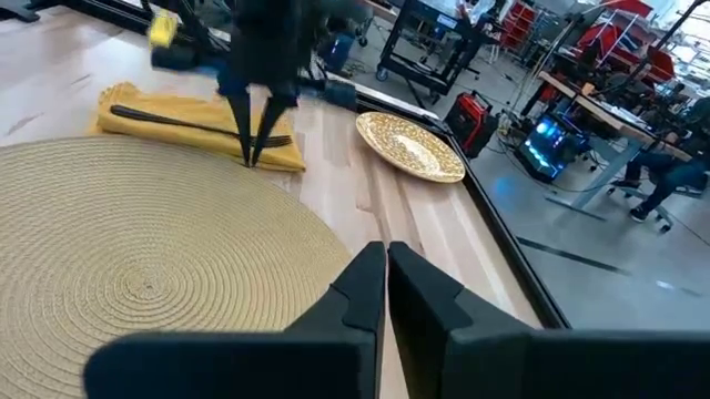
- the spot at pixel (515, 118) z distance from camera (m): 3.8
- the spot at pixel (546, 39) ↔ the dark fork at (142, 115) distance (m): 4.3
- the dark fork at (142, 115) camera range (m): 0.4
- Distance (the spot at pixel (565, 269), the spot at pixel (515, 118)) (m): 2.1
- the spot at pixel (476, 98) compared to the spot at pixel (85, 125), nearer: spot at pixel (85, 125)
